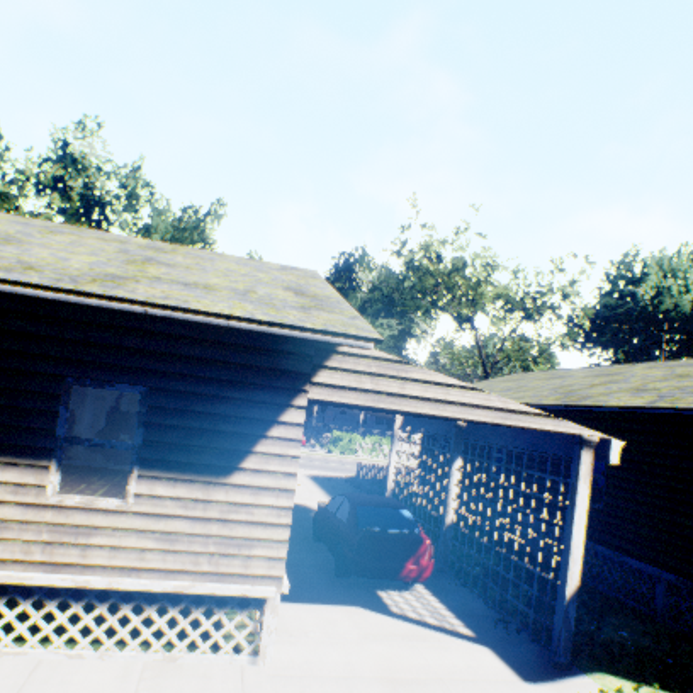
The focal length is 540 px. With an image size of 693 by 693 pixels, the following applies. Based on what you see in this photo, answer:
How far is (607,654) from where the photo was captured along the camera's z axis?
9017 mm

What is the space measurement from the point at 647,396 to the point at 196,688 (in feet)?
35.4

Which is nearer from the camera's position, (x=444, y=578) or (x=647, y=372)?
(x=444, y=578)

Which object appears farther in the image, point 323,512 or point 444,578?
point 323,512

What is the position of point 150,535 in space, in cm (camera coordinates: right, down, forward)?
(-257, 250, 690)

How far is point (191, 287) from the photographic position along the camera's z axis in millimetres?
7297

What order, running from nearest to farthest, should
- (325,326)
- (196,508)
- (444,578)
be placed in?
(325,326) < (196,508) < (444,578)

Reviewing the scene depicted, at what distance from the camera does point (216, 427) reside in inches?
284

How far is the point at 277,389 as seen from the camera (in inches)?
293

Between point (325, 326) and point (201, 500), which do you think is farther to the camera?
point (201, 500)

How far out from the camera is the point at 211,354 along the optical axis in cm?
730

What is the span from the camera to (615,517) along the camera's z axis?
13.0 meters

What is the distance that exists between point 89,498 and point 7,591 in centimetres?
149

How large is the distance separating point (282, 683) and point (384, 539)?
4.51m

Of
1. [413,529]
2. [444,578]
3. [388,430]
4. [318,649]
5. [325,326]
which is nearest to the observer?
[325,326]

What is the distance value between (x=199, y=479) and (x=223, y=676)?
2.53m

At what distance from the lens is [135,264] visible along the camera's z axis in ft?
27.5

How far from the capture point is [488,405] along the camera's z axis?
8124mm

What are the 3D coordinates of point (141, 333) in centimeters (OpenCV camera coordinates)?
(-268, -14, 712)

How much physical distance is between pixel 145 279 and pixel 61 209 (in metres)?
83.3

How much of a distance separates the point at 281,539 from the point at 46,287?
13.9 ft

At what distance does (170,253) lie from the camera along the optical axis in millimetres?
10638

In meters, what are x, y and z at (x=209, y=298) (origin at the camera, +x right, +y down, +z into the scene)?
(-1.71, -0.57, 6.83)
